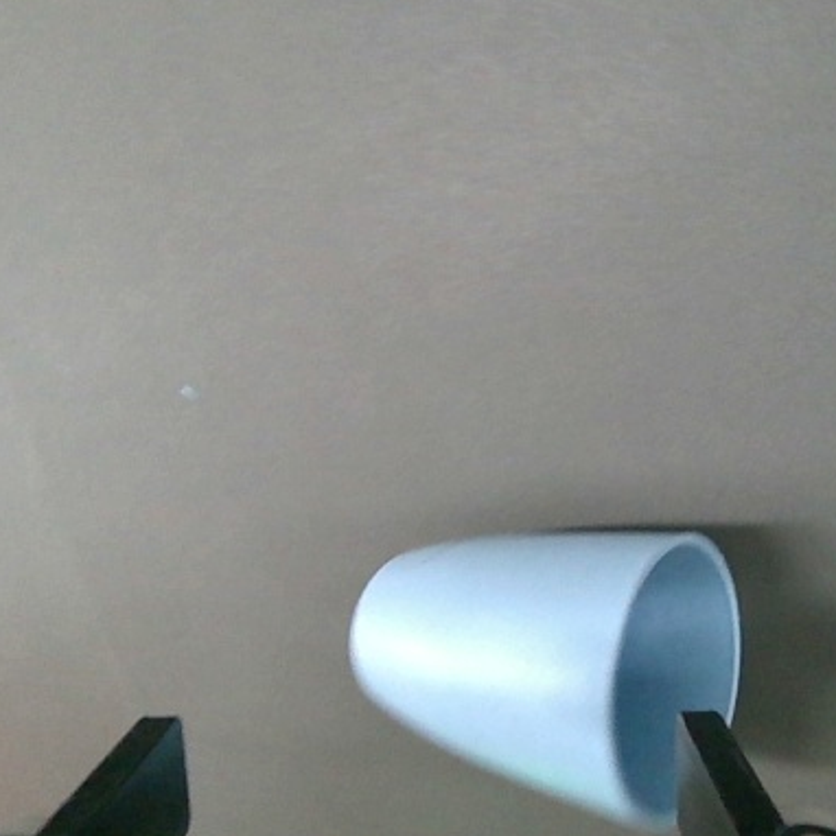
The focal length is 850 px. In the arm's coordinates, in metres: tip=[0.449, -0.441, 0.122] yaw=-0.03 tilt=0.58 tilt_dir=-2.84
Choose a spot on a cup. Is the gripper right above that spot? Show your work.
Cup: at (484, 648)
Spot straight below the gripper: (567, 645)
Error right in the image ≈ -0.026 m
Error up in the image ≈ -0.009 m
Image right, in the arm's axes = (cos(yaw), sin(yaw)) = (cos(-0.03), sin(-0.03)) = (1.000, -0.030)
Image up, in the arm's axes = (-sin(yaw), cos(yaw)) = (0.030, 1.000)
Move = error right × image right + error up × image up = -0.026 × (1.000, -0.030) + (-0.009) × (0.030, 1.000) = (-0.026, -0.008) m
Goal = tip + move = (0.449, -0.441) + (-0.026, -0.008) = (0.423, -0.449) m
Distance to move = √((-0.026)² + (-0.008)²) = 0.027 m
Lined up (within 0.02 m)? 0.027 ≥ 0.02, so no
